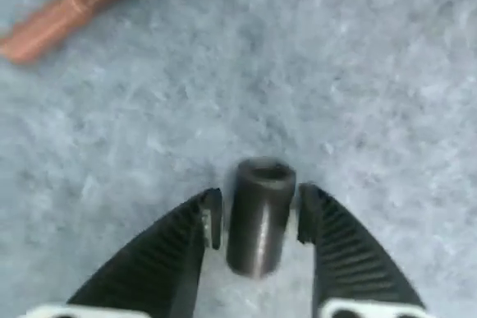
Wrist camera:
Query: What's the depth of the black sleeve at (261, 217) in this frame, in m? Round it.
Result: ~0.11 m
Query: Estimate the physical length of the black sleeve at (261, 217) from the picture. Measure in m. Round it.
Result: ~0.04 m
